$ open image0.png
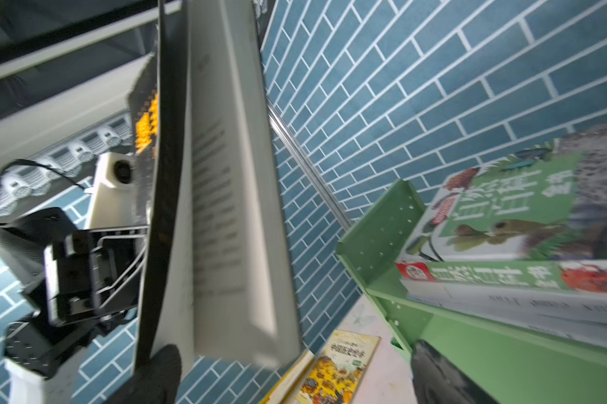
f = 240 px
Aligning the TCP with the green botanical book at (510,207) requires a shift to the right.
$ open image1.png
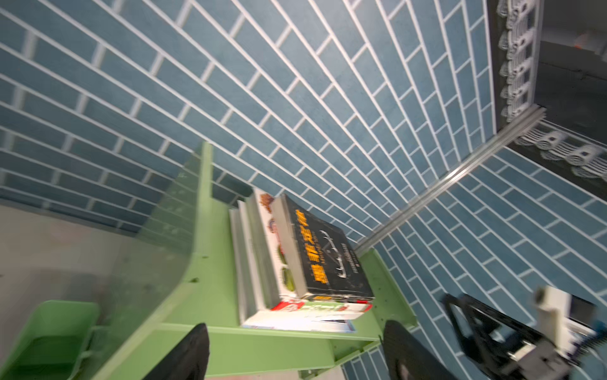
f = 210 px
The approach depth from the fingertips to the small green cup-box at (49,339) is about 5.7 inches.
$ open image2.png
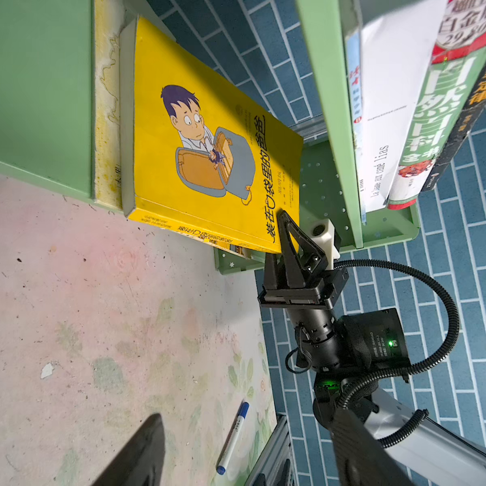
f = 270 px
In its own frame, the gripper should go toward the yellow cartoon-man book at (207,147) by 1.3 inches left and 2.7 inches up.
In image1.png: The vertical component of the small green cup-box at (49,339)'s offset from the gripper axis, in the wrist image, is 8.5 inches down.
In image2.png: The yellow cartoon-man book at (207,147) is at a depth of 9.1 inches.
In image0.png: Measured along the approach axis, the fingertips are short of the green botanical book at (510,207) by 5.9 inches.
